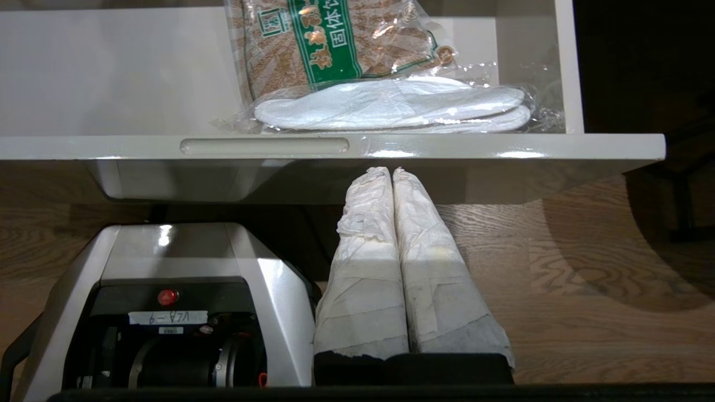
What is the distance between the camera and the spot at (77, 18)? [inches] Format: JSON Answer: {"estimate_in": 20.1}
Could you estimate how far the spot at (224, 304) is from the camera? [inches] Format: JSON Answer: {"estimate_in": 23.2}
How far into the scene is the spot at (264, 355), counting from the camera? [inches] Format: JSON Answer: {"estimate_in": 23.1}
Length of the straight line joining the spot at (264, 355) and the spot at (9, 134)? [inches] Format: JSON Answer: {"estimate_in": 19.1}
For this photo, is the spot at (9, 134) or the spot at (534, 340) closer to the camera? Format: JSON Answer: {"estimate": "spot at (9, 134)"}
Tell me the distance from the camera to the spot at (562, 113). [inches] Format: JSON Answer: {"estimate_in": 12.6}
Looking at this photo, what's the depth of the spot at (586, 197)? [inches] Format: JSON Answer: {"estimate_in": 33.0}
